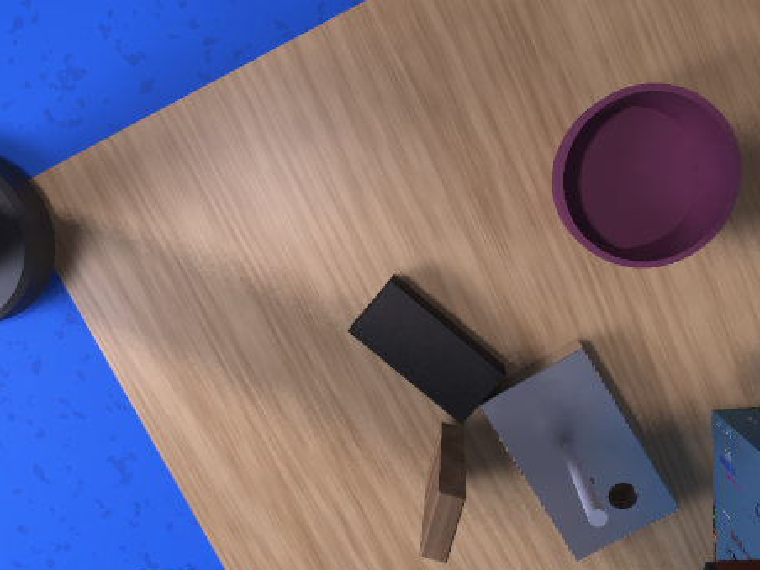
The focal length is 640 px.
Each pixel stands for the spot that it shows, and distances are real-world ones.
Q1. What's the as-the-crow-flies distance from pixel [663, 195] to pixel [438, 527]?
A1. 18.2 centimetres

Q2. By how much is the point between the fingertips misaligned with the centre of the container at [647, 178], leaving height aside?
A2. 11.1 centimetres

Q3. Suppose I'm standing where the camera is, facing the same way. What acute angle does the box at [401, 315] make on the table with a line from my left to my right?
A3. 39 degrees

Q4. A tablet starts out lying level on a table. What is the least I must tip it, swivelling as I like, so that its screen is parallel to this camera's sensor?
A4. 11 degrees

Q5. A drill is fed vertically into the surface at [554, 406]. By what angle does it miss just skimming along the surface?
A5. 90 degrees

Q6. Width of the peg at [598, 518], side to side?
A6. 0.7 centimetres

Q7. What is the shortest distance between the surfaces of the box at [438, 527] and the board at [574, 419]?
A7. 1.5 centimetres

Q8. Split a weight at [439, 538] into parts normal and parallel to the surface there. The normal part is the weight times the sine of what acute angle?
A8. 90 degrees

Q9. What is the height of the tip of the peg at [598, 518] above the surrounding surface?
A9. 6.6 centimetres

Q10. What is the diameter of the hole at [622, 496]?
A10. 1.4 centimetres

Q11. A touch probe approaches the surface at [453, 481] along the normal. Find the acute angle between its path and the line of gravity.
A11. 90 degrees

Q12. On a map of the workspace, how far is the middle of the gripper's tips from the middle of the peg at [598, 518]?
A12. 8.0 centimetres

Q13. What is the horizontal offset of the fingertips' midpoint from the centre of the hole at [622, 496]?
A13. 11.6 centimetres

